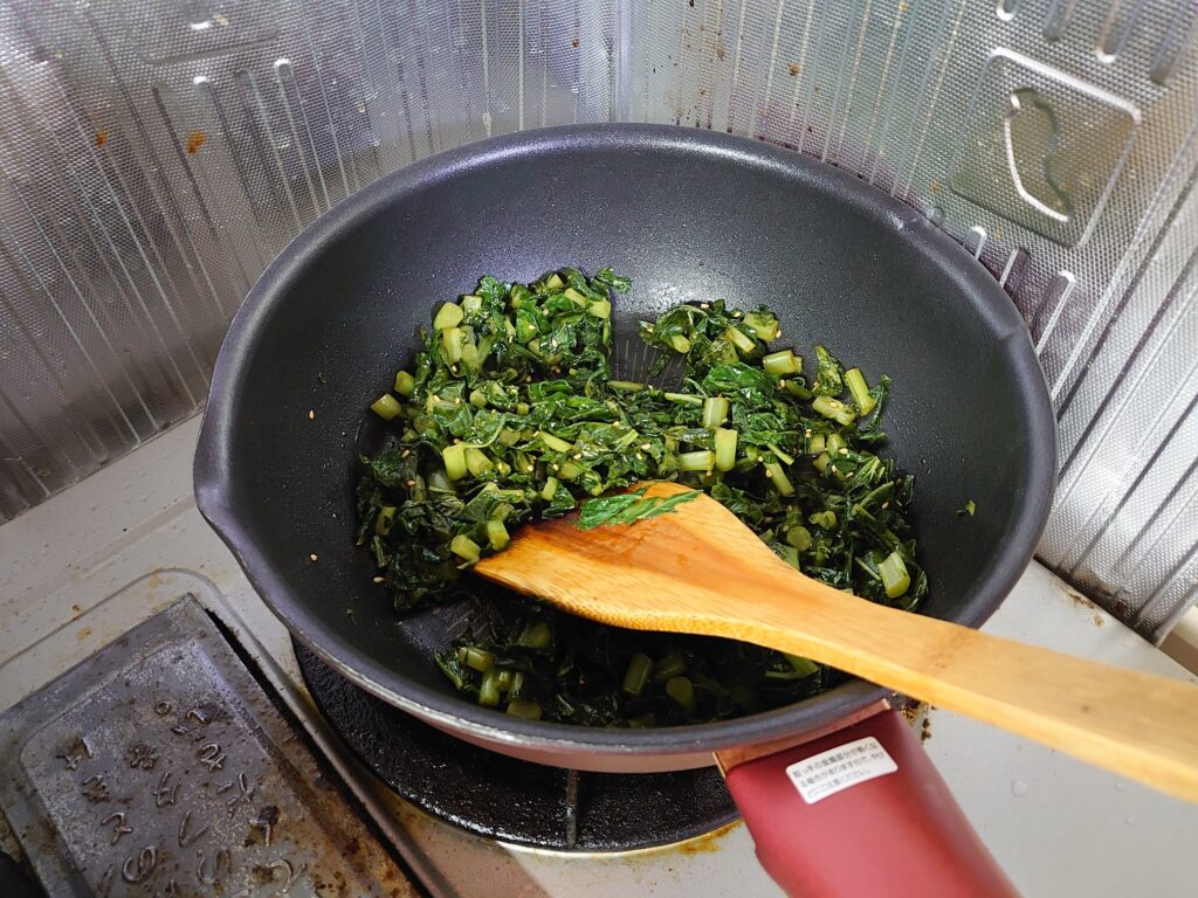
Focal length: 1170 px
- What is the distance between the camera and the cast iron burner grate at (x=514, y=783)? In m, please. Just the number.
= 0.376
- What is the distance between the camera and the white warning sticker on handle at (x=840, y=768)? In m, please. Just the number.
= 0.301
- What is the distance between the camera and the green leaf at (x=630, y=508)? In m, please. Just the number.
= 0.396
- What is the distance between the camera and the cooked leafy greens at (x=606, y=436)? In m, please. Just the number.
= 0.429
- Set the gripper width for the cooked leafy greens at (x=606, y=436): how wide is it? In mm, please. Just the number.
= 200
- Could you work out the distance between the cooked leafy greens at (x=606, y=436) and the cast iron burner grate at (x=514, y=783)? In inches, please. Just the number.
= 5.0
